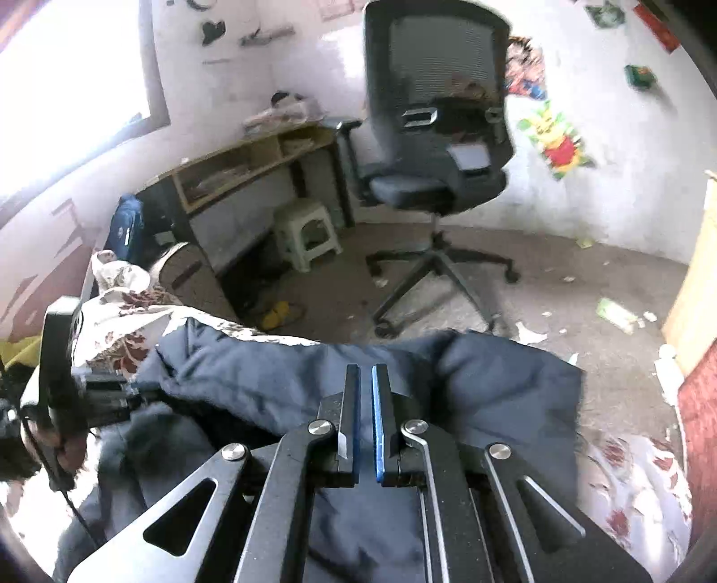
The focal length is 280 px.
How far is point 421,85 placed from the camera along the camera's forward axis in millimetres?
484

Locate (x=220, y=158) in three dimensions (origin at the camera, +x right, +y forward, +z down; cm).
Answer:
(-51.2, 79.1, -50.6)

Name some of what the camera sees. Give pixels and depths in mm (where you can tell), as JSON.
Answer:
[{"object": "pale green plastic stool", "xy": [307, 232], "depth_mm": 1352}, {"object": "window", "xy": [75, 76]}]

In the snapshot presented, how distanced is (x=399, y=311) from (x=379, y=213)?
868mm

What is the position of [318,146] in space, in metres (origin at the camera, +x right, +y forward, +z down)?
(-0.231, 1.261, -0.801)

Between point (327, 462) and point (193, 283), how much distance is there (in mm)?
716

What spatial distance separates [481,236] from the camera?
136.6cm

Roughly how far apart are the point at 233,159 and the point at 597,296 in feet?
5.195

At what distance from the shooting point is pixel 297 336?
3.356 ft

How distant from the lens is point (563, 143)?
94.6 centimetres

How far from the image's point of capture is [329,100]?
1.265 meters

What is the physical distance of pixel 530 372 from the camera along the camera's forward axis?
0.701 ft

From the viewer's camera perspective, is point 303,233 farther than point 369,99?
Yes

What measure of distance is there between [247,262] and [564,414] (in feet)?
4.771

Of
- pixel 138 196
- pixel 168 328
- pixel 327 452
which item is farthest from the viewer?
pixel 138 196

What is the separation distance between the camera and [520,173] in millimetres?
1168

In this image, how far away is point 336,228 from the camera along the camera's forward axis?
69.11 inches

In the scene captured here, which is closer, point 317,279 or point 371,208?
point 317,279
